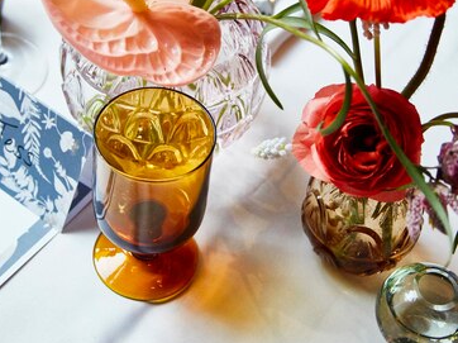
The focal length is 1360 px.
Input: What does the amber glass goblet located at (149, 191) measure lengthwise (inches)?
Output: 5.7 inches
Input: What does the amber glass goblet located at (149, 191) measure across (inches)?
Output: 3.0 inches
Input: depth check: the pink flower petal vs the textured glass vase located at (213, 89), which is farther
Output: the textured glass vase
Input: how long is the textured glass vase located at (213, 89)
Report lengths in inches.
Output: 5.9 inches
